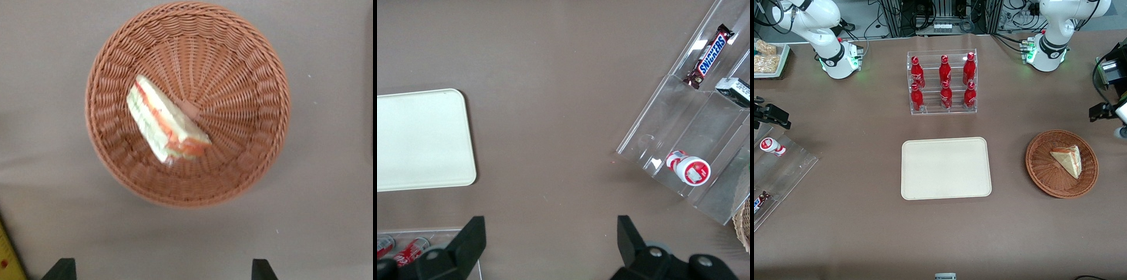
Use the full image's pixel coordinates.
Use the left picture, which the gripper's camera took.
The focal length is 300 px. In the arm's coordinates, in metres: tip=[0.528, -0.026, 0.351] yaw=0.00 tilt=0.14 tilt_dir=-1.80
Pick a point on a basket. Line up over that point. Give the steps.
Basket: at (248, 71)
Going straight down, the gripper lands at: (184, 154)
Gap right in the image ~ 0.094 m
Gap up in the image ~ 0.101 m
Image right, in the arm's axes = (cos(yaw), sin(yaw)) = (cos(0.00), sin(0.00)) = (1.000, 0.000)
Image up, in the arm's axes = (-sin(yaw), cos(yaw)) = (0.000, 1.000)
Move = gap right * image right + gap up * image up = 0.094 * (1.000, 0.000) + 0.101 * (0.000, 1.000) = (0.094, 0.101) m
New position = tip + move = (0.528, -0.026) + (0.094, 0.101) = (0.622, 0.075) m
Length of the move = sqrt(0.094**2 + 0.101**2) = 0.138 m
Lined up already (within 0.02 m)? 0.138 >= 0.02, so no
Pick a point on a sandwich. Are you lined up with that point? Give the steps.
Sandwich: at (165, 120)
Going straight down, the gripper lands at: (184, 154)
Gap right in the image ~ -0.024 m
Gap up in the image ~ 0.041 m
Image right, in the arm's axes = (cos(yaw), sin(yaw)) = (cos(0.00), sin(0.00)) = (1.000, 0.000)
Image up, in the arm's axes = (-sin(yaw), cos(yaw)) = (0.000, 1.000)
Move = gap right * image right + gap up * image up = -0.024 * (1.000, 0.000) + 0.041 * (0.000, 1.000) = (-0.024, 0.041) m
New position = tip + move = (0.528, -0.026) + (-0.024, 0.041) = (0.504, 0.015) m
Length of the move = sqrt((-0.024)**2 + 0.041**2) = 0.048 m
Lined up (within 0.02 m)? 0.048 >= 0.02, so no
